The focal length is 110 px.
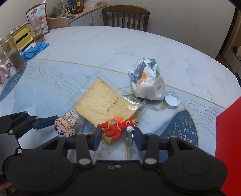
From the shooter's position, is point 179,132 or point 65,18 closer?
point 179,132

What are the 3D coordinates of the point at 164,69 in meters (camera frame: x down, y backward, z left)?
(-0.099, -0.293, -0.134)

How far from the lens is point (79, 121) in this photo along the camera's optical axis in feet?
0.705

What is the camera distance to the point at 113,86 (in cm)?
26.0

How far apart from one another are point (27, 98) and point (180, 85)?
16.99 inches

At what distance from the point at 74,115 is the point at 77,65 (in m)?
0.185

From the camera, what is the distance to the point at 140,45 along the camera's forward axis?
0.359m

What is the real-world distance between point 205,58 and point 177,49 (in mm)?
142

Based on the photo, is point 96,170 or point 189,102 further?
point 189,102

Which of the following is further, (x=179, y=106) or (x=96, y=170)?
(x=179, y=106)

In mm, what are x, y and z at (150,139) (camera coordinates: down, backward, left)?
(30, -86, -26)

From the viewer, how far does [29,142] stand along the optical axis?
0.611 ft

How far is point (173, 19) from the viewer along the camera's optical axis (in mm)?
730

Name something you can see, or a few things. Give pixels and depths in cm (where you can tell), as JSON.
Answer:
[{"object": "red box", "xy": [229, 144]}, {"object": "wooden chair", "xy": [125, 9], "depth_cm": 75.8}, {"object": "blue cloth", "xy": [35, 50], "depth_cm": 36.1}, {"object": "crumpled tissue packet", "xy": [146, 79], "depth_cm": 19.5}, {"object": "red horse keychain", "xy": [116, 126], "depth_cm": 13.9}, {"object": "metal lid", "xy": [171, 100], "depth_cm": 23.5}]

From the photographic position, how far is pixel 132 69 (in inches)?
10.90

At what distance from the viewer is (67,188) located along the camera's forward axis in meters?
0.036

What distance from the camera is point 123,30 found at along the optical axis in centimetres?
42.7

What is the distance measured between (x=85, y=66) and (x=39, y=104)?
0.548 feet
